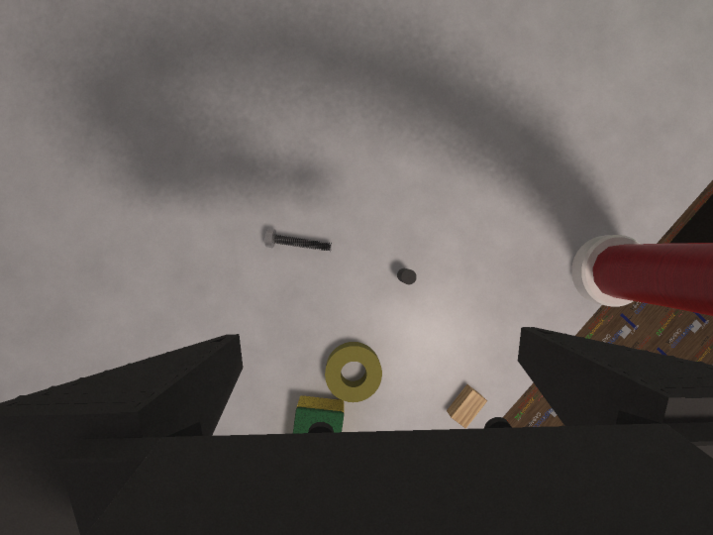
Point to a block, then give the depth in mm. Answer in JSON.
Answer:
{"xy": [466, 406], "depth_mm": 390}

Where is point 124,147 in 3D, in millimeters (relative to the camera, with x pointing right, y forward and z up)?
(-278, 376, 144)

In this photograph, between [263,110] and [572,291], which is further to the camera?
[572,291]

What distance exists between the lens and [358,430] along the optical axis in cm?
40.4

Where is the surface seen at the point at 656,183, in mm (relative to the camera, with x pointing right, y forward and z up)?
(387, 406, 108)

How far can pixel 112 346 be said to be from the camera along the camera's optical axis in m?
0.39

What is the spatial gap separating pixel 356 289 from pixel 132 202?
291 mm

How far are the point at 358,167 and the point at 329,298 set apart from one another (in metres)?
0.17

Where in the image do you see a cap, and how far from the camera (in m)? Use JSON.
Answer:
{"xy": [406, 275], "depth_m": 0.368}

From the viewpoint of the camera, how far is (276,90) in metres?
0.38

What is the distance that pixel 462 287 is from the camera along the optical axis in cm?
40.2

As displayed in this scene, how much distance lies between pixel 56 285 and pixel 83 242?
62 millimetres

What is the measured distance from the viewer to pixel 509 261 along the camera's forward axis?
403mm

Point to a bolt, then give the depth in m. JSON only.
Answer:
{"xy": [292, 241], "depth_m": 0.373}

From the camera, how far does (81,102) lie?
372 mm

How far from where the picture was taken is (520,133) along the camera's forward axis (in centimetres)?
39.6

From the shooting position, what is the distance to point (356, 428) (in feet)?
1.32
